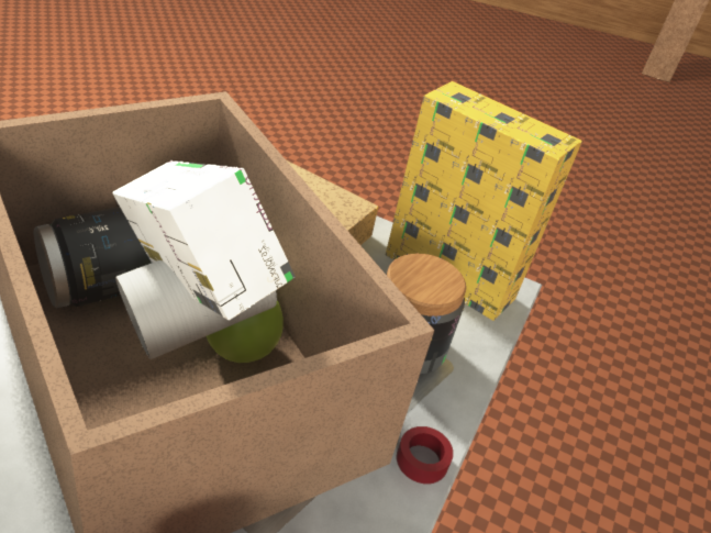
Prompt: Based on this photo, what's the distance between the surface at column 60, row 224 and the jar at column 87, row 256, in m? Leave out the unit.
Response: 0.042

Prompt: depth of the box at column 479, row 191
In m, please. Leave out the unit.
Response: 0.730

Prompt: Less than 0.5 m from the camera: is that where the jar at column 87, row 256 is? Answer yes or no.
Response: no

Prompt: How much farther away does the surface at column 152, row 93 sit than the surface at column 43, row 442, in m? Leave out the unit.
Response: 2.000

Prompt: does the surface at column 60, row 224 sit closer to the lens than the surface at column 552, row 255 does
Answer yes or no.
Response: yes

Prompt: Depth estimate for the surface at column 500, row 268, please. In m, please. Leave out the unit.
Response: 0.757

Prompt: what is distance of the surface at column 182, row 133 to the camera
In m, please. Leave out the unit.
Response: 0.737

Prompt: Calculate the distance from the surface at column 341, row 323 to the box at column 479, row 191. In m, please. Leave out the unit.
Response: 0.219

